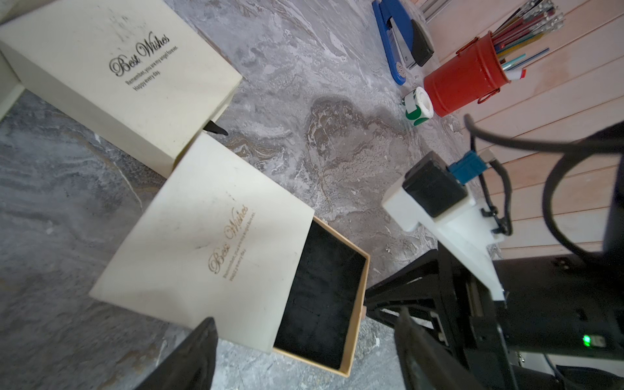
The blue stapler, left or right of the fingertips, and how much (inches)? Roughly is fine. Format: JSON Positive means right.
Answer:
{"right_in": 7}
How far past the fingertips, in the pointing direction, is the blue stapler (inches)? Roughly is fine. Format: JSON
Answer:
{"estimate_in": 14}
